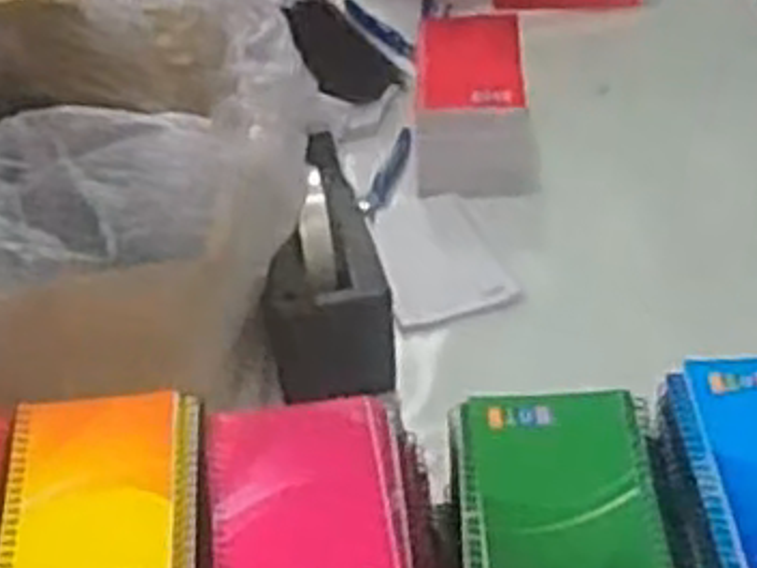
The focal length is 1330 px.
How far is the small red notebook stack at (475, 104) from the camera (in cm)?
104.2
